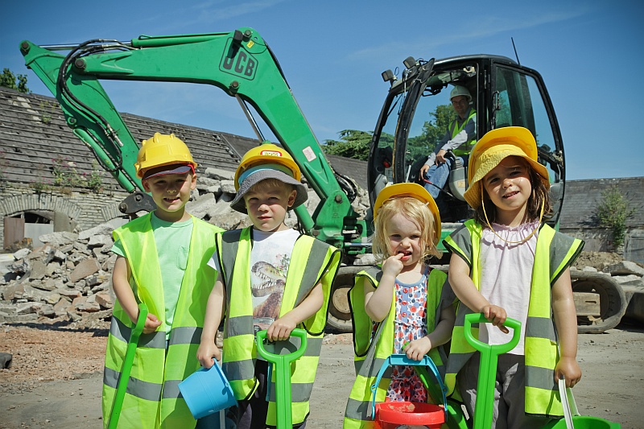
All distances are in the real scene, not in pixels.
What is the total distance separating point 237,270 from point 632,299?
9030mm

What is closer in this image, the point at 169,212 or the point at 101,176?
the point at 169,212

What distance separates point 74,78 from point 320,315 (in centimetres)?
625

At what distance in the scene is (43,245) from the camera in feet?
42.3

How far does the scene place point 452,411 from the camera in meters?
2.54

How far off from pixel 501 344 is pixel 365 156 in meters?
36.5

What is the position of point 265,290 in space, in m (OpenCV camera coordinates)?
(-0.25, 0.34, 2.77)

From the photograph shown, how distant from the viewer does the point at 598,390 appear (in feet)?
17.1

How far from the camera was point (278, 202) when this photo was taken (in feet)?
9.43

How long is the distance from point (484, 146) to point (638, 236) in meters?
28.9

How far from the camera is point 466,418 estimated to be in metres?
2.83

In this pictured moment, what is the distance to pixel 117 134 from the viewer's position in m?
7.93

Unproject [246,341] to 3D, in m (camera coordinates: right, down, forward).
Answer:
(-0.32, 0.54, 2.66)

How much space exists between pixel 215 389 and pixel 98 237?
10645 millimetres

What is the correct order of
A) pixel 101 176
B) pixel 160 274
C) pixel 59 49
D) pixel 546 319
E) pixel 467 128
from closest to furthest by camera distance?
1. pixel 546 319
2. pixel 160 274
3. pixel 467 128
4. pixel 59 49
5. pixel 101 176

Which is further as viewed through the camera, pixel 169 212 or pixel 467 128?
pixel 467 128

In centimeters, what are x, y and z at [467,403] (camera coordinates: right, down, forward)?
(61, 79, 259)

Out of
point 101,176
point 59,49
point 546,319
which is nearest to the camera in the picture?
point 546,319

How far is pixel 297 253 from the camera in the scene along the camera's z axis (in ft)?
9.23

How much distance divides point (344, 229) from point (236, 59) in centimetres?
265

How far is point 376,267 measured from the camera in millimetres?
2830

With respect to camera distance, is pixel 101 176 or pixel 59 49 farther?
pixel 101 176

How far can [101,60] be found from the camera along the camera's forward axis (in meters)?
7.79
